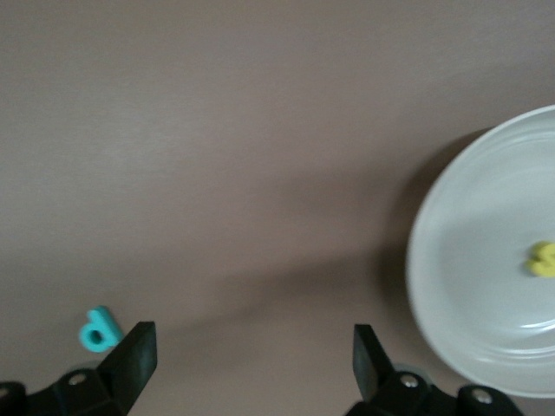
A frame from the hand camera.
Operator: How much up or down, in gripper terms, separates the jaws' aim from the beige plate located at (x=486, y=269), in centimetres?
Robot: 0.9 centimeters up
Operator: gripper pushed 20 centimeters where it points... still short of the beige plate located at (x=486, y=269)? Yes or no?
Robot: no
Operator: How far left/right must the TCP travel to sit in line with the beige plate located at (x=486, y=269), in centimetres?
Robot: 15.8 centimeters right
